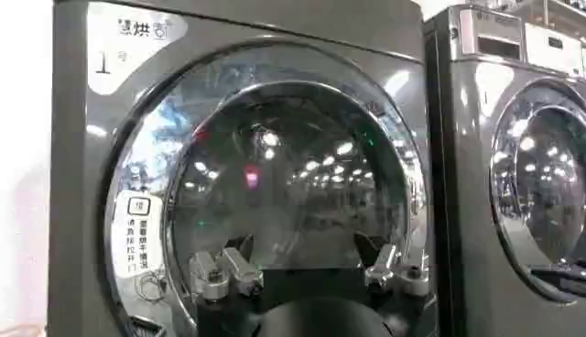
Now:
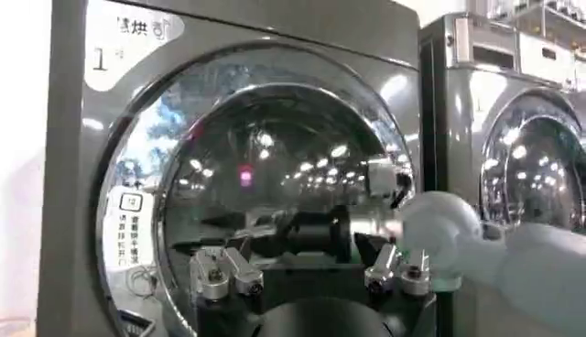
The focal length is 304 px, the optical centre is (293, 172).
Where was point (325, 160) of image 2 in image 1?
[331, 158]
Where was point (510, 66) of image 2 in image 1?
[516, 56]
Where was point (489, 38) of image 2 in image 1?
[494, 29]
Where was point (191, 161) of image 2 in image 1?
[197, 163]
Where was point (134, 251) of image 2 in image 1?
[143, 256]
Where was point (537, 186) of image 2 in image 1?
[546, 178]
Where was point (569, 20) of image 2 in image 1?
[570, 9]
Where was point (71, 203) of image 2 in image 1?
[78, 209]
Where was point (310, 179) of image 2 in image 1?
[317, 177]
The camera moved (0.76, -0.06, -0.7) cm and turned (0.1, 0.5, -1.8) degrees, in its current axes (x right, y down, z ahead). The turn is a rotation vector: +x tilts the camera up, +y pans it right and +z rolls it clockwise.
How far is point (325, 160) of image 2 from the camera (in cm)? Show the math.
Same point in image 1: (331, 158)
Lens distortion: small
Corrected for the turn = (331, 158) rotated by (-0.1, -0.5, 1.8) degrees = (329, 160)
Shift in x = 329 − 325 = 4 px, too small to triangulate
Estimated depth ≈ 55.4 cm
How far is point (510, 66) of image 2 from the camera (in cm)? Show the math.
Same point in image 1: (516, 56)
Lens distortion: small
Corrected for the turn = (516, 56) rotated by (-0.1, -0.5, 1.8) degrees = (515, 64)
Shift in x = 515 − 510 = 5 px, too small to triangulate
Estimated depth ≈ 73.1 cm
